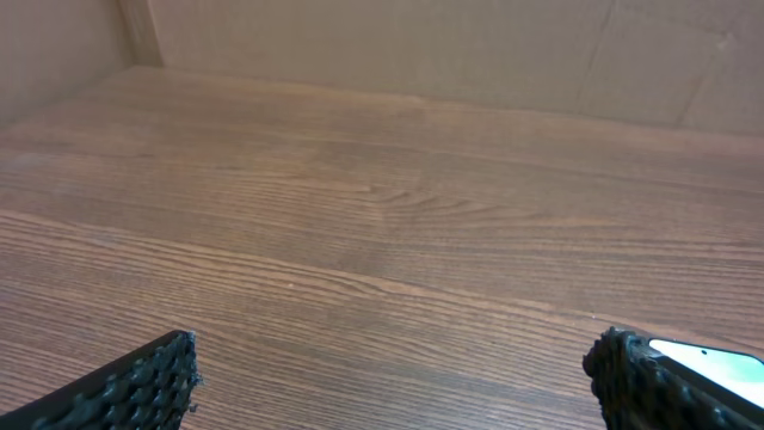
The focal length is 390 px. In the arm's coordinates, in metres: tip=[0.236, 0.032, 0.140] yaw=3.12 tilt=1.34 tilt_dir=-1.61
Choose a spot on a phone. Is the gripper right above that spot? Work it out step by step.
Phone: pixel (725, 372)
Spot straight below the gripper: below the image
Offset right in the image ≈ 0.231 m
Offset up in the image ≈ 0.077 m
Image right, in the arm's axes = (cos(yaw), sin(yaw)) = (cos(3.12), sin(3.12)) = (-1.000, 0.022)
Image up, in the arm's axes = (-sin(yaw), cos(yaw)) = (-0.022, -1.000)
Move = offset right × image right + offset up × image up = 0.231 × (-1.000, 0.022) + 0.077 × (-0.022, -1.000) = (-0.233, -0.072) m
New position = tip + move = (0.236, 0.032) + (-0.233, -0.072) = (0.003, -0.040) m
Distance to move = √((-0.233)² + (-0.072)²) = 0.244 m
Lined up (within 0.02 m)? 0.244 ≥ 0.02, so no
